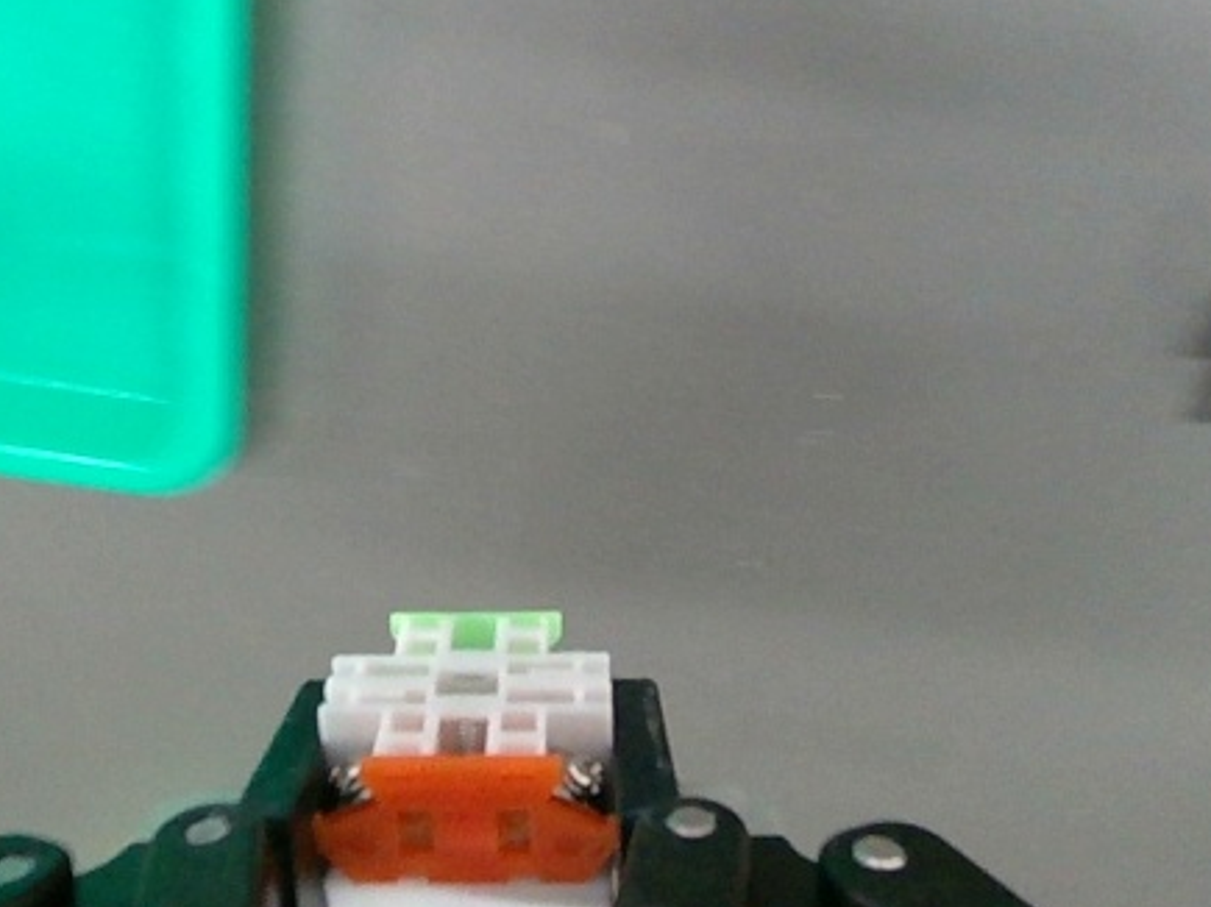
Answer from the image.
The orange-red block appears at a camera distance of 13 centimetres.
At full length, the orange-red block measures close to 3 centimetres.
